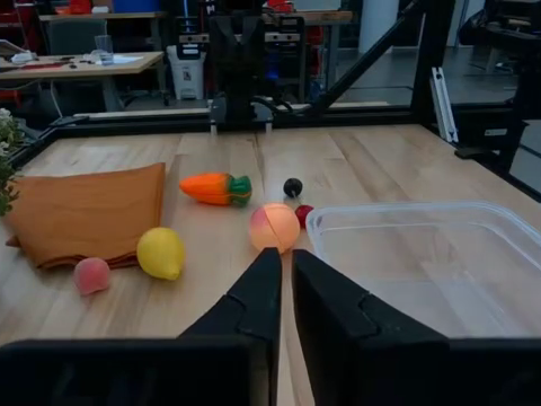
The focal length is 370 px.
i need the depth for the surface at (120, 297)
In cm, please.
Answer:
31.4
Say which is more distant from the camera: the surface at (506, 291) or the surface at (254, 309).
Answer:
surface at (506, 291)
Find which of the surface at (409, 352) and the surface at (1, 44) lies farther from the camera.
Answer:
surface at (1, 44)
Which of the surface at (56, 138) and the surface at (168, 245) is at the greater distance from the camera?
Answer:
surface at (56, 138)
What's the as-the-crow-flies distance from the surface at (506, 291) to the surface at (254, 309), in cm?
Answer:
33.5
How far is the surface at (409, 352) away from the surface at (1, 44), in cm?
Answer:
268.9
